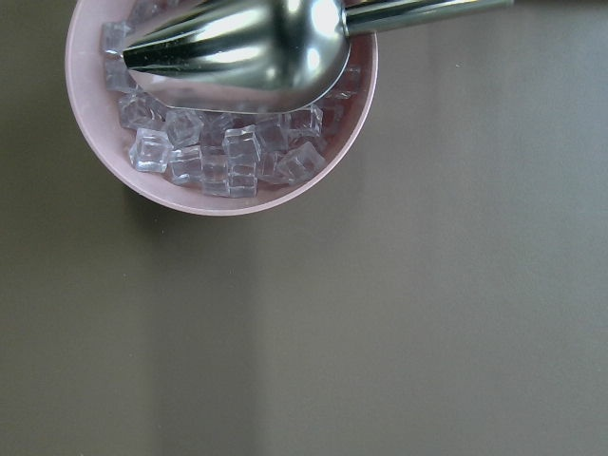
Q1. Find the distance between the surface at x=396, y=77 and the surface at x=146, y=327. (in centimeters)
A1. 30.0

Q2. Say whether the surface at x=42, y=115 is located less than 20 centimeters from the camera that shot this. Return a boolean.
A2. False

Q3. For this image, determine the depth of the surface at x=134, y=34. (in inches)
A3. 11.6

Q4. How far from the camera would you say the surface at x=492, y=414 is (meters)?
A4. 0.370

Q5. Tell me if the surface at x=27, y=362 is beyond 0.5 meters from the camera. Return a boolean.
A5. False

